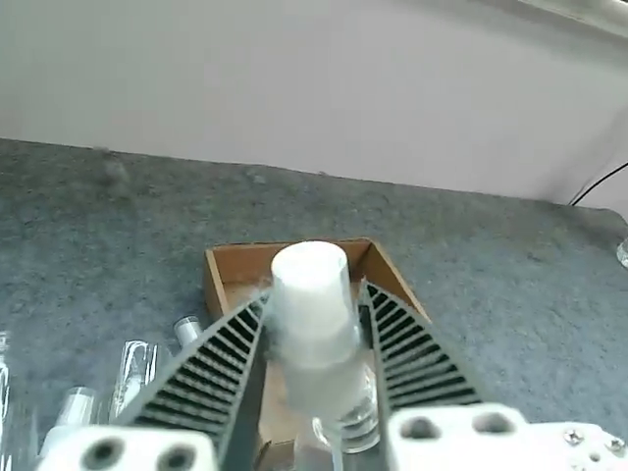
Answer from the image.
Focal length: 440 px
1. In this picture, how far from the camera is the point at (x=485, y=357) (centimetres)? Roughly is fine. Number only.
42
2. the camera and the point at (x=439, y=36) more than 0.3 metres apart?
Yes
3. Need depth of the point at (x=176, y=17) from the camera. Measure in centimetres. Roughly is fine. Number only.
46
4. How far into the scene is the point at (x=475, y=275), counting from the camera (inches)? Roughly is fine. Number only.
20
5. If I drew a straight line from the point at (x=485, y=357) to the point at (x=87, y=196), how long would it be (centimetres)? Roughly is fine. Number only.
42
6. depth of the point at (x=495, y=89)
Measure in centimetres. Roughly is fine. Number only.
58
